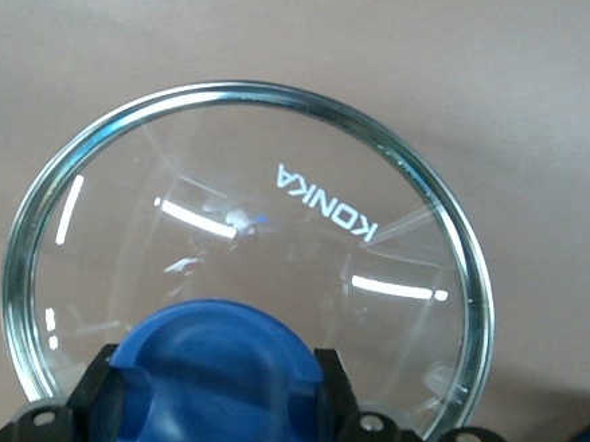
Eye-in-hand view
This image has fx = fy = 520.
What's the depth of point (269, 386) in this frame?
14 centimeters
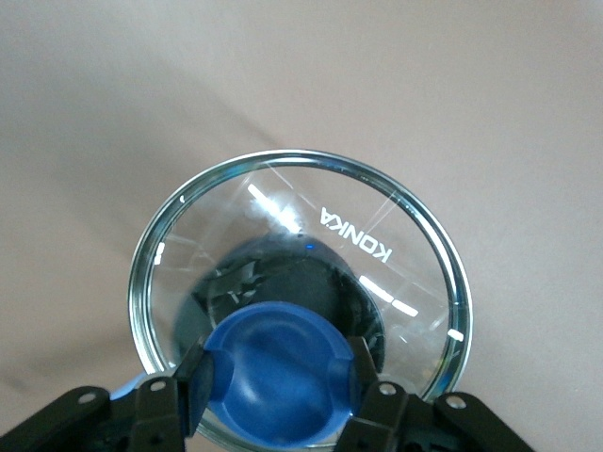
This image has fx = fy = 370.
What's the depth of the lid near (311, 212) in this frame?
34 centimeters
